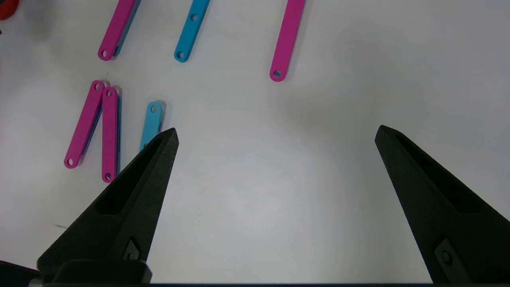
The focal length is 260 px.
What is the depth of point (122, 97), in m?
0.35
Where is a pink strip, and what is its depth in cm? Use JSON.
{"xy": [94, 97], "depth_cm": 34.9}
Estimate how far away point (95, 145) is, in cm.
36.2
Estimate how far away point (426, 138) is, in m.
0.29
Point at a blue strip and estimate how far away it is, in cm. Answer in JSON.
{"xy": [186, 34], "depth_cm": 32.9}
